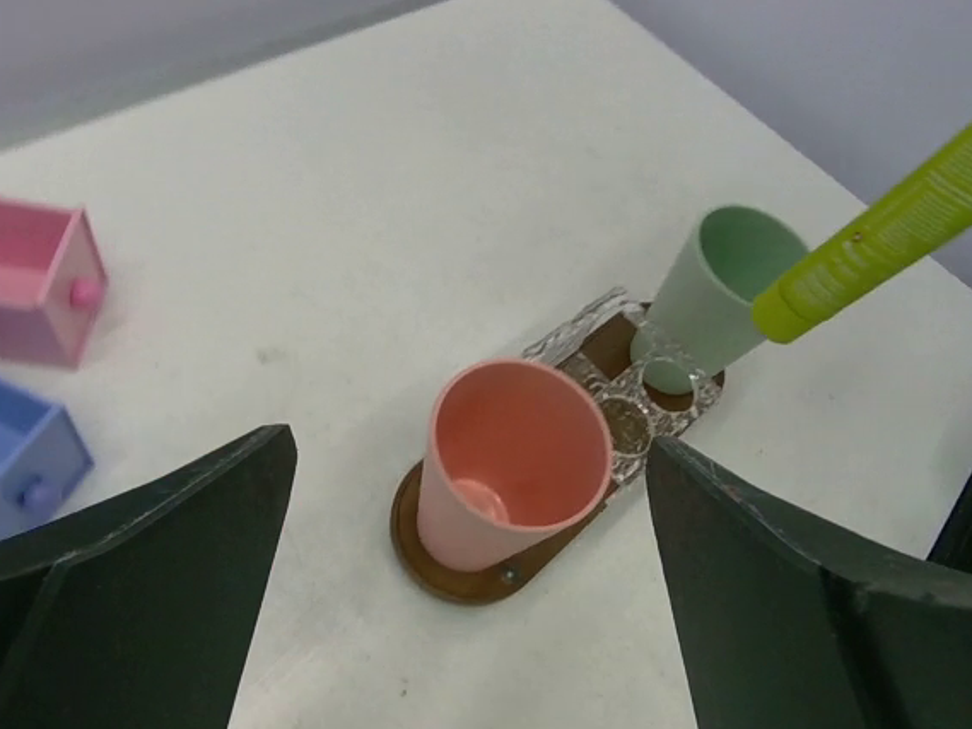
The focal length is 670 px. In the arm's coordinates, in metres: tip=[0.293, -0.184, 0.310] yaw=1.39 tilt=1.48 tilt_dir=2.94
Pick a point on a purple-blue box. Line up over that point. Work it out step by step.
Purple-blue box: at (17, 454)
Where the gripper would land: (368, 671)
Error right in the picture ≈ -0.184 m
Error up in the picture ≈ 0.074 m
Picture right, in the arm's axes = (cos(yaw), sin(yaw)) = (cos(1.39), sin(1.39)) = (0.180, 0.984)
Picture up, in the arm's axes = (-sin(yaw), cos(yaw)) = (-0.984, 0.180)
Move = error right * picture right + error up * picture up = -0.184 * (0.180, 0.984) + 0.074 * (-0.984, 0.180) = (-0.106, -0.168) m
Goal = tip + move = (0.293, -0.184) + (-0.106, -0.168) = (0.187, -0.352) m
Length of the move = sqrt((-0.106)^2 + (-0.168)^2) = 0.199 m
Lined up already (within 0.02 m)? 0.199 >= 0.02, so no
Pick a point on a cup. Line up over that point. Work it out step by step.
Cup: at (518, 456)
Where the gripper would land: (368, 671)
Error right in the picture ≈ 0.068 m
Error up in the picture ≈ 0.107 m
Picture right, in the arm's axes = (cos(yaw), sin(yaw)) = (cos(1.39), sin(1.39)) = (0.180, 0.984)
Picture up, in the arm's axes = (-sin(yaw), cos(yaw)) = (-0.984, 0.180)
Move = error right * picture right + error up * picture up = 0.068 * (0.180, 0.984) + 0.107 * (-0.984, 0.180) = (-0.093, 0.086) m
Goal = tip + move = (0.293, -0.184) + (-0.093, 0.086) = (0.200, -0.098) m
Length of the move = sqrt((-0.093)^2 + 0.086^2) = 0.127 m
Lined up already (within 0.02 m)? 0.127 >= 0.02, so no
